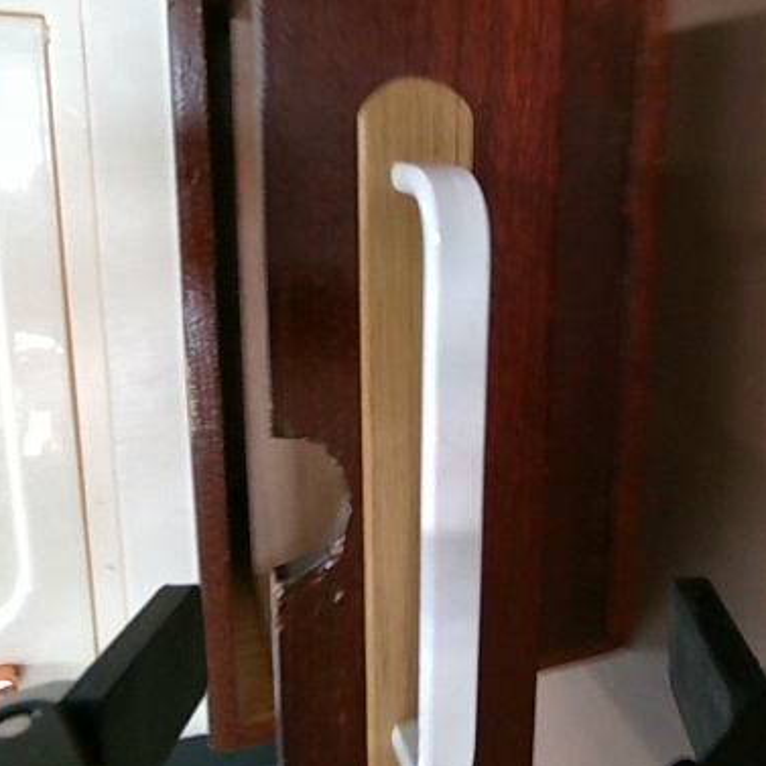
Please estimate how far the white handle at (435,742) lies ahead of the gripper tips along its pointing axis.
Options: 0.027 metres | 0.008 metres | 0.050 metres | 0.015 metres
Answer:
0.027 metres
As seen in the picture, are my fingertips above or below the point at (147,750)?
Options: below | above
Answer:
above
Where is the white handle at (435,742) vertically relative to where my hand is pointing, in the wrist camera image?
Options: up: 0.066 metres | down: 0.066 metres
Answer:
down: 0.066 metres
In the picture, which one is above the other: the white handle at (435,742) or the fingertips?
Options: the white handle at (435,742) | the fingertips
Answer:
the fingertips
